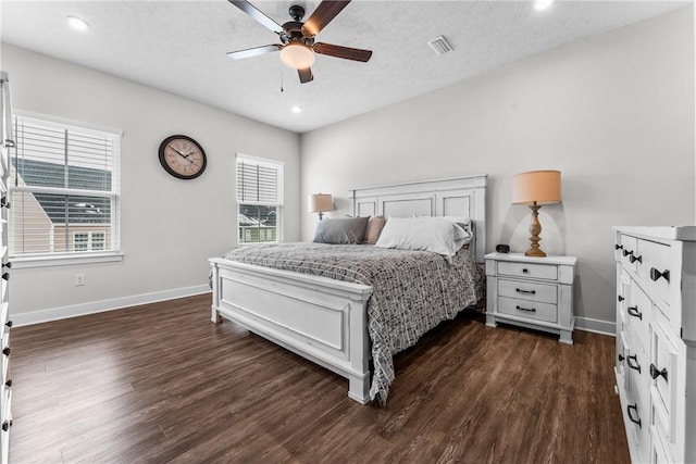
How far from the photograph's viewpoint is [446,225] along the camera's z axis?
2682 mm

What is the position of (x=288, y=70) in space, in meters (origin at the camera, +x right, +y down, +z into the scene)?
(-0.65, -1.77, 3.08)

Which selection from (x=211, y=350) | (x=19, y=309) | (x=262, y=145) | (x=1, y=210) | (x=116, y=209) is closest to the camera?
(x=1, y=210)

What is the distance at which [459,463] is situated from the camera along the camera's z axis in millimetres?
1169

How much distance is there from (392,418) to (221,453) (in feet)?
2.63

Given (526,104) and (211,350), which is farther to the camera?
(526,104)

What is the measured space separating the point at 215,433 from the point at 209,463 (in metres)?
0.18

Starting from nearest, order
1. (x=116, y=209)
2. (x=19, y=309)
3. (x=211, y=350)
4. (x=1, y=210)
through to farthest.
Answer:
(x=1, y=210) → (x=211, y=350) → (x=19, y=309) → (x=116, y=209)

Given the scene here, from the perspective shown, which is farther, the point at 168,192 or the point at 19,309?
the point at 168,192

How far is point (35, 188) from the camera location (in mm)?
2791

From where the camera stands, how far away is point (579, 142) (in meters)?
2.61

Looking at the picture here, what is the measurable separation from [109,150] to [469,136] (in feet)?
13.6

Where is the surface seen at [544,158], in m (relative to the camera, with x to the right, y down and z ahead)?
(1.93, -0.73, 2.78)

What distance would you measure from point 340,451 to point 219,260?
6.80 feet

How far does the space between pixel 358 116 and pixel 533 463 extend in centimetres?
425

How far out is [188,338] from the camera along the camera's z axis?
95.9 inches

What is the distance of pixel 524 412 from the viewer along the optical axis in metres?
1.48

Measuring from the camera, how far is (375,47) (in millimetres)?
2684

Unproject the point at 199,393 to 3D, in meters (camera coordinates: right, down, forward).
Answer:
(-0.87, 0.95, 1.66)

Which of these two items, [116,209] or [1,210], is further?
[116,209]

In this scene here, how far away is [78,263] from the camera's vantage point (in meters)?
3.04

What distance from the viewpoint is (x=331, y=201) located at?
4.49m

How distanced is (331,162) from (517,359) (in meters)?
3.73
